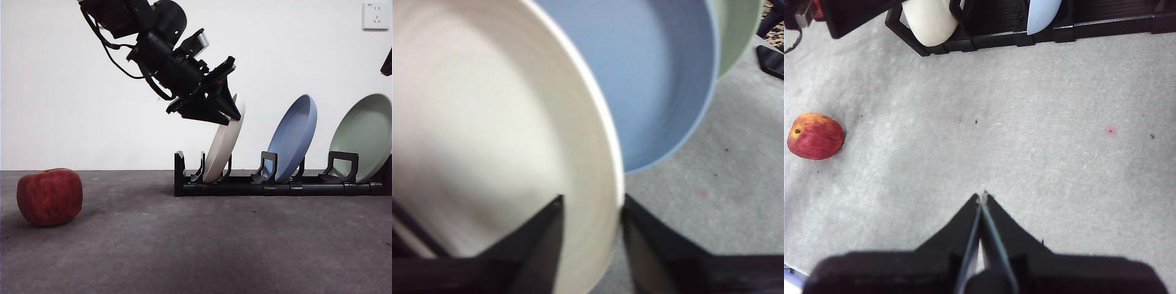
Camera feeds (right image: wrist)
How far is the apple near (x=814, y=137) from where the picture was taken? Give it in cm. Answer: 40.7 cm
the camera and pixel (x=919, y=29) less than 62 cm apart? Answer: Yes
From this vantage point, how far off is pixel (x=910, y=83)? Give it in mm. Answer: 428 mm
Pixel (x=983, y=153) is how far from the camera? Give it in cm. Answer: 34.2 cm
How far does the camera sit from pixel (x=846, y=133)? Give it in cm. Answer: 46.1 cm
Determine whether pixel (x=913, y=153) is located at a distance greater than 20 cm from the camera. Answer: Yes
